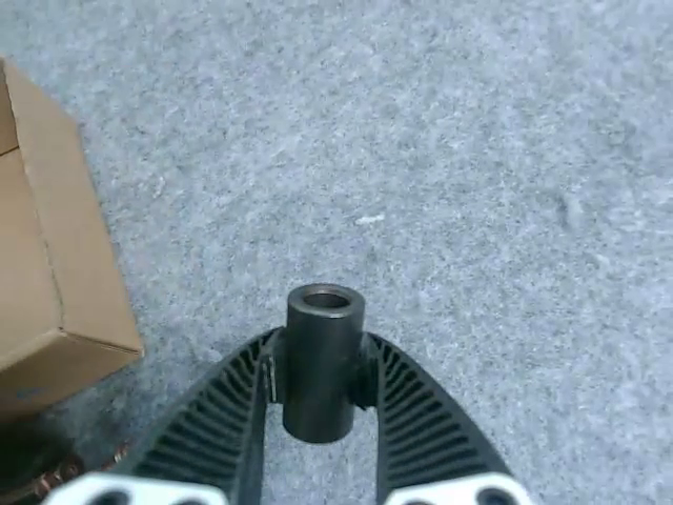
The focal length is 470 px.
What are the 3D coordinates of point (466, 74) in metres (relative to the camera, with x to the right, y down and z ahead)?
(0.058, -0.089, 0.237)

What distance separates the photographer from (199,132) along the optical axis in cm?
25.0

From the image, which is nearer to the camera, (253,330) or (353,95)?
(253,330)

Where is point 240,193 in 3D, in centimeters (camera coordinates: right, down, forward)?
(-5.4, -3.0, 23.4)

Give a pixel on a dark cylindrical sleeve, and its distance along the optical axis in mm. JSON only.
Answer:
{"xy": [321, 368], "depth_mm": 117}

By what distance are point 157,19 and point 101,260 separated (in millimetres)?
158

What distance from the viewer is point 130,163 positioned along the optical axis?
0.820 feet

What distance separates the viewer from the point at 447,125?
0.229m

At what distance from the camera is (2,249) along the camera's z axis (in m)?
0.243

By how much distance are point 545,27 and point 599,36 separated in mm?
26

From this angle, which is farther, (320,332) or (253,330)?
(253,330)

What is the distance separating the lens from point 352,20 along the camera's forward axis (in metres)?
0.259

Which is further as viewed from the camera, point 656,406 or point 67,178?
point 67,178

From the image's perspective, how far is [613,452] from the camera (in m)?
0.173

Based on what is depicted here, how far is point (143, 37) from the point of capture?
27.9 cm

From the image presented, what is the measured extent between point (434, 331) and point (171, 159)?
0.159 m

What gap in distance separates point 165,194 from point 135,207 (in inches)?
0.66

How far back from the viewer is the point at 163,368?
0.210 metres
